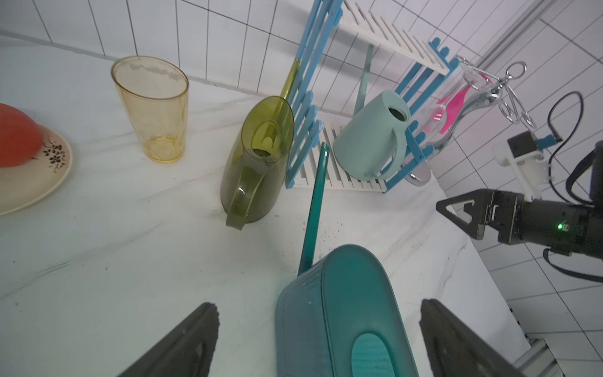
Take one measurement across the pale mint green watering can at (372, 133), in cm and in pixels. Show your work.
Actual size ≈ 14.5 cm
Edge pixels: (354, 115), (401, 162)
Size in the image = √((401 − 354)² + (162 − 115)²) = 66 px
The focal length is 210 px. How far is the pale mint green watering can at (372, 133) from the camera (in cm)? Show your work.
Distance from the camera = focal length × actual size ÷ size in the image = 210 × 14.5 ÷ 66 = 46.1 cm
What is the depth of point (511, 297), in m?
0.603
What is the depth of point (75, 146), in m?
0.325
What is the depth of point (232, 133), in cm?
46.4
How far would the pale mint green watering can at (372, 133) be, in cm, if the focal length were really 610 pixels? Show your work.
Distance from the camera = focal length × actual size ÷ size in the image = 610 × 14.5 ÷ 66 = 134.0 cm
